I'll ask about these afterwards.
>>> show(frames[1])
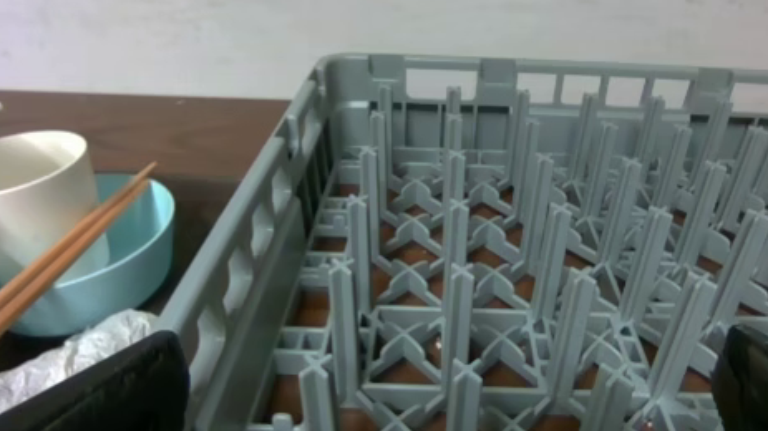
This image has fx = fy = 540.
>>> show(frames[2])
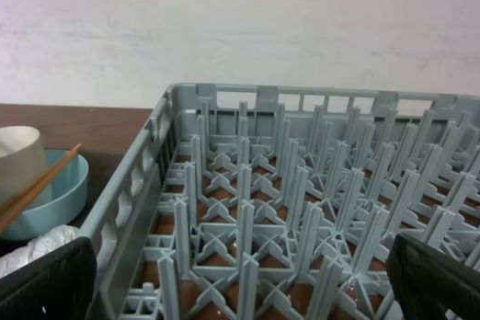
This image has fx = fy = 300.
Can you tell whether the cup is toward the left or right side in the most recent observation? left
